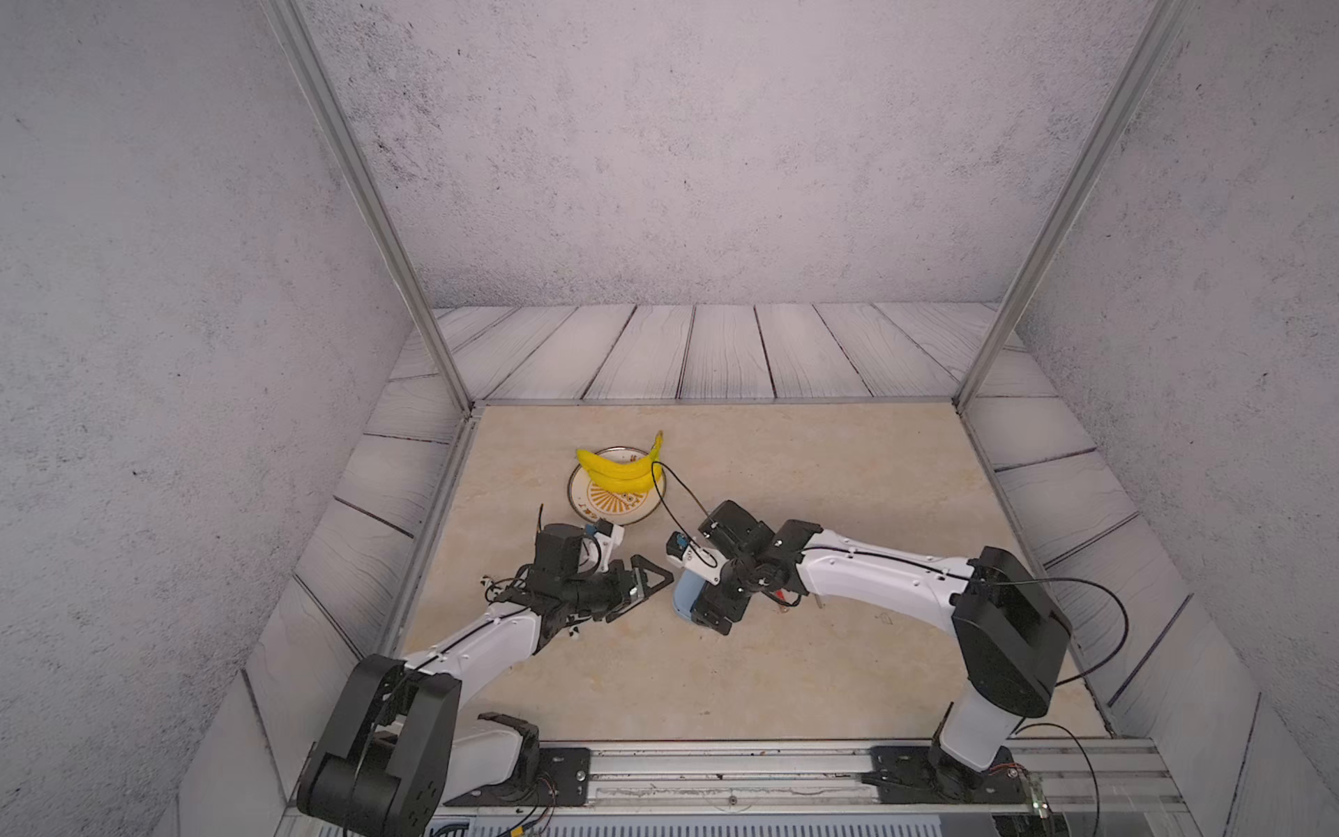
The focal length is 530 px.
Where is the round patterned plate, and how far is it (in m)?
(594, 500), 1.055 m
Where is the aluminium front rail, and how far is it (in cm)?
(689, 780), 75.6 cm
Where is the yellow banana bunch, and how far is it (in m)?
(635, 476), 1.041 m
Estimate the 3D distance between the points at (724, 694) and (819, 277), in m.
0.778
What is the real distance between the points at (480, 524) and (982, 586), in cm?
87.1
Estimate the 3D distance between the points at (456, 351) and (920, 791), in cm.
116.5
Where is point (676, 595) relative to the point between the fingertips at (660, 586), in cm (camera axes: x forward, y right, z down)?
-0.5, 2.7, 1.2
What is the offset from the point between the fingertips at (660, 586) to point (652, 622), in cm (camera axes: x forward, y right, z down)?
4.9, -1.5, 7.4
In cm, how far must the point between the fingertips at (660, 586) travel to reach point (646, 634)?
9.7
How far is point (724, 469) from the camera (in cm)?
111.1
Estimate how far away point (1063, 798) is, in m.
0.744
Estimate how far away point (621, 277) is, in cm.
103.7
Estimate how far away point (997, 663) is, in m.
0.453
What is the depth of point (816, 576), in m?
0.586
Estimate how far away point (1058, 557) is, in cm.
96.3
